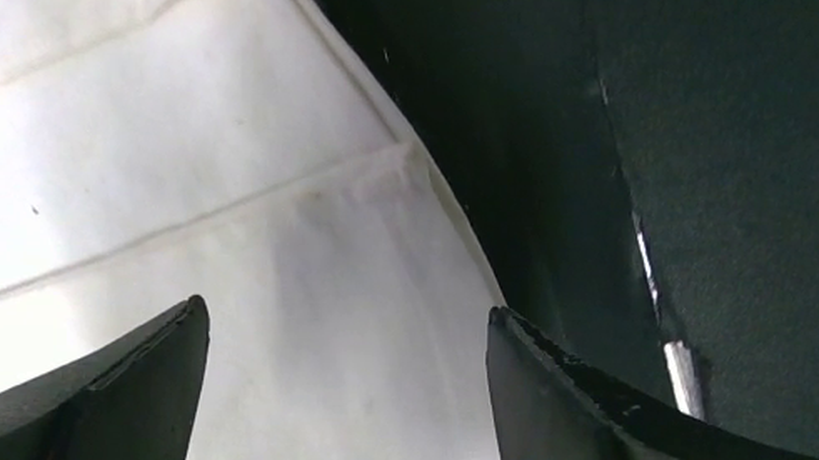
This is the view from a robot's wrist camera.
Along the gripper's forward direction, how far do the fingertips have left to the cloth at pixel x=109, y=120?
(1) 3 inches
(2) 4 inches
1
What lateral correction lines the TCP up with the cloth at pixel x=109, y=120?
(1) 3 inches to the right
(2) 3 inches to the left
2
